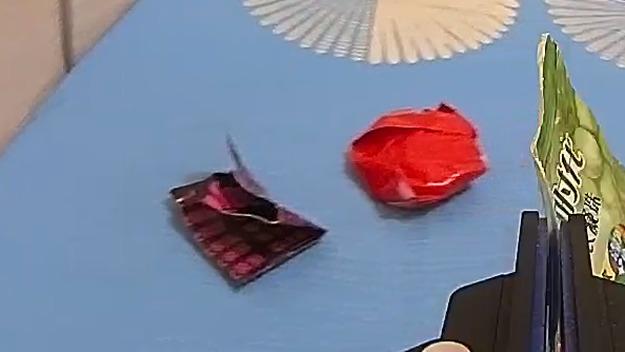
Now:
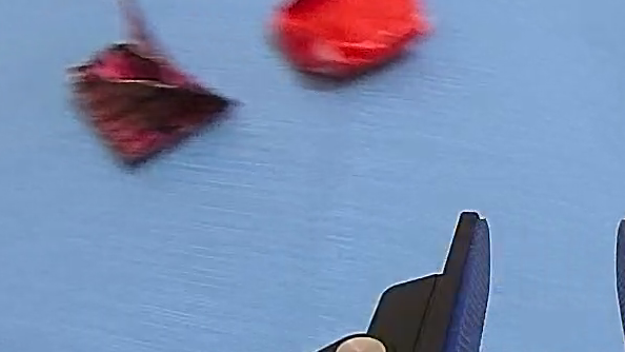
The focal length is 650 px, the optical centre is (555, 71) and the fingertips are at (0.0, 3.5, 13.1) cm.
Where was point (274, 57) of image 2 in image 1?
[352, 189]
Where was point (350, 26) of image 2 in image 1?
[419, 166]
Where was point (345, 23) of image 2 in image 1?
[414, 162]
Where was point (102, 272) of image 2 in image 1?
out of view
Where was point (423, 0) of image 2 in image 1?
[479, 140]
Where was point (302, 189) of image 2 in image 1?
[389, 309]
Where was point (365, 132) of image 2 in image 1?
[439, 262]
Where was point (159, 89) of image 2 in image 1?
[265, 223]
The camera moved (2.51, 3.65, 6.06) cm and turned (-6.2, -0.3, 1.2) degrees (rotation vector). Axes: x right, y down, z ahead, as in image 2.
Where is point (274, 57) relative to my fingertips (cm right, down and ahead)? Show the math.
In image 1: (352, 189)
Lens distortion: too large to triangulate
Depth by eye ≈ 30.2 cm
Right of the camera ≈ -14.0 cm
Down from the camera ≈ -0.7 cm
From the fingertips = (right, down, depth) − fingertips = (-14.0, -0.7, 30.2) − (0.0, 3.5, 13.1) = (-14.0, -4.2, 17.1) cm
Would the fingertips close on that exact spot? no
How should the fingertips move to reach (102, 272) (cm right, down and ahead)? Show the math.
In image 1: out of view, so can't triangulate
Depth by eye ≈ 18.3 cm
Right of the camera ≈ -16.3 cm
Down from the camera ≈ 7.2 cm
From the fingertips = (right, down, depth) − fingertips = (-16.3, 7.2, 18.3) − (0.0, 3.5, 13.1) = (-16.3, 3.7, 5.2) cm
Would the fingertips close on that exact spot? no
